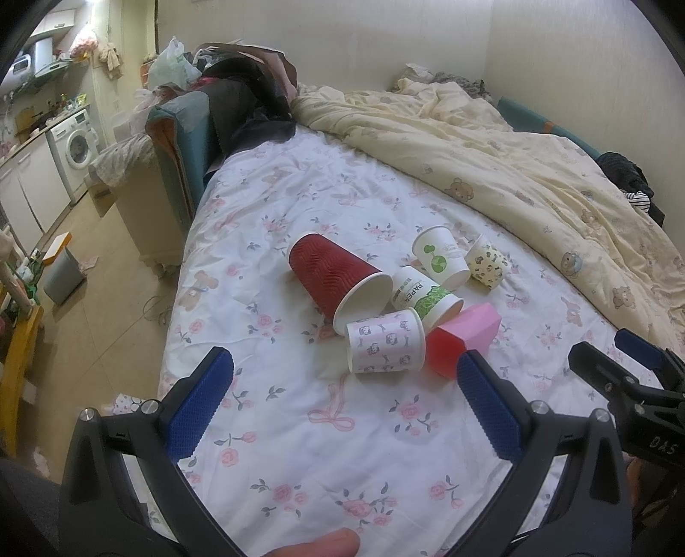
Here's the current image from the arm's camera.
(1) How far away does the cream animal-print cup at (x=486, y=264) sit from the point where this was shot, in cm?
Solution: I'd estimate 35.6cm.
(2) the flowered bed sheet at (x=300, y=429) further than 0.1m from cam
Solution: yep
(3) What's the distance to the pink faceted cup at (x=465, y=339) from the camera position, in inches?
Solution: Estimated at 9.6in.
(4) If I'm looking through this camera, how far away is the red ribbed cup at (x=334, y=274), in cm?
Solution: Maybe 27.8cm.
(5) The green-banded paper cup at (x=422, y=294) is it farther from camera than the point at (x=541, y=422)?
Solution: yep
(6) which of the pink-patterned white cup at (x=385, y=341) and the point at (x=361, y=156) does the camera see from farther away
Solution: The point at (x=361, y=156) is more distant.
